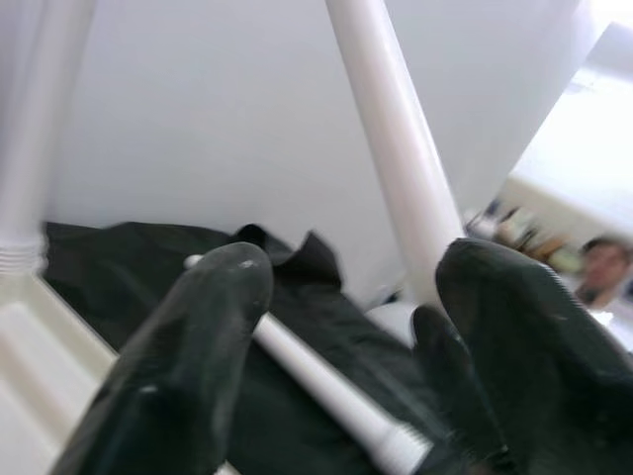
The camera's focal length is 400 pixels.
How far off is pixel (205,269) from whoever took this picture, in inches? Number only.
3.1
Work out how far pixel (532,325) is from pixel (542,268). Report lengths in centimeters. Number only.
1.4
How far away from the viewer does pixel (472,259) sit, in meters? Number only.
0.084
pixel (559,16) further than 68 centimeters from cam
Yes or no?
Yes
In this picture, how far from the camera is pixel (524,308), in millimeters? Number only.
66
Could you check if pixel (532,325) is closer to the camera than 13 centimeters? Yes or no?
Yes
